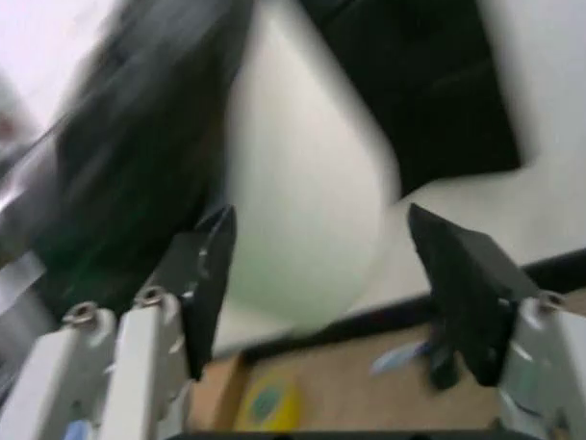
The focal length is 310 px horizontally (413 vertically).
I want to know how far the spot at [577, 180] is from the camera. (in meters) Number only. 0.423
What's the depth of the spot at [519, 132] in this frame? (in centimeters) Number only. 38.0
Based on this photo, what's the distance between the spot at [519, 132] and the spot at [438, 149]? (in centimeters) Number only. 9.4
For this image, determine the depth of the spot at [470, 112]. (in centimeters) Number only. 39.5
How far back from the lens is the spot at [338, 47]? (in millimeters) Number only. 433
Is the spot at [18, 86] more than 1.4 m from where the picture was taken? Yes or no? No
